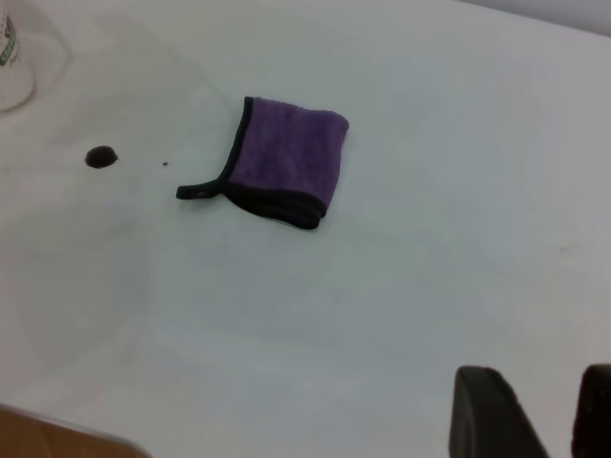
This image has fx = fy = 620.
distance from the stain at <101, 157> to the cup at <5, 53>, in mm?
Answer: 116 millimetres
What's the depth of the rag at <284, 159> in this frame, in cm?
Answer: 57.6 centimetres
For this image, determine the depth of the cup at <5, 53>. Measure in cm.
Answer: 53.6 centimetres
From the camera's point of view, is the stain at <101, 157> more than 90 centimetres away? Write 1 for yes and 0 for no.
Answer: 0
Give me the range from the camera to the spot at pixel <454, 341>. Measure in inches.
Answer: 19.9 inches
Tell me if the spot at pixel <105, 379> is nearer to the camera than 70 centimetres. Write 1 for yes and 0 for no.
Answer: 1
